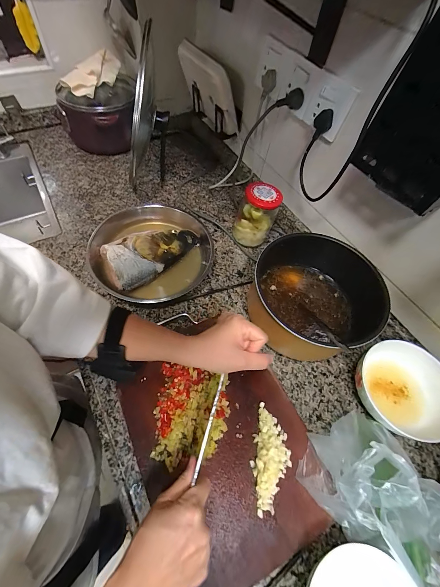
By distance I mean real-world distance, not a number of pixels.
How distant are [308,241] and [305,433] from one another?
0.364m

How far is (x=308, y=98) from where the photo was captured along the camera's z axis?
504 mm

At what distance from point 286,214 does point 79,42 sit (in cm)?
81.3

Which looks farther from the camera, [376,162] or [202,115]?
[202,115]

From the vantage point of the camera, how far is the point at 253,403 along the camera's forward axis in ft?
1.480

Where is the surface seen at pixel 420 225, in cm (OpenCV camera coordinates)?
(32.9, -11.3, 44.8)

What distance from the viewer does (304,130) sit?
1.767ft

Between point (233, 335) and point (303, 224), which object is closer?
point (233, 335)

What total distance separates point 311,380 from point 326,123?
487mm

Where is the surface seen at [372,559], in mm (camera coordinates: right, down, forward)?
(187, 328, 340)

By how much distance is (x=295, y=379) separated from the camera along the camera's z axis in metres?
0.519

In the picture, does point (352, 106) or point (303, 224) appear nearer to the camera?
point (352, 106)

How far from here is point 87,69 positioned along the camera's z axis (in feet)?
2.165

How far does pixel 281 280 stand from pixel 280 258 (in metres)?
0.073

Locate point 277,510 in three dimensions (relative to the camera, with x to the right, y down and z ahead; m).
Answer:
(0.082, 0.317, 0.392)

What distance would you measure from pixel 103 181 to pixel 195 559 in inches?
32.62

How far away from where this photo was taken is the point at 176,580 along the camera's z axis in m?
0.255

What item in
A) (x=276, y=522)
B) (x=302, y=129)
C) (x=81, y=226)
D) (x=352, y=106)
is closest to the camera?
(x=276, y=522)

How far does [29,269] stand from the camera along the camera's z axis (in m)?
0.284

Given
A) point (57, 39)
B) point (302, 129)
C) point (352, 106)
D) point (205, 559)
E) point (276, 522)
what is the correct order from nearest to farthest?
point (205, 559), point (276, 522), point (352, 106), point (302, 129), point (57, 39)

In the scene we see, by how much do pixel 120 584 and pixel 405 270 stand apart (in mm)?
600

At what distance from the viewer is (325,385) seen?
520 millimetres

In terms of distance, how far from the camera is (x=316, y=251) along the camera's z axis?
56.5 cm
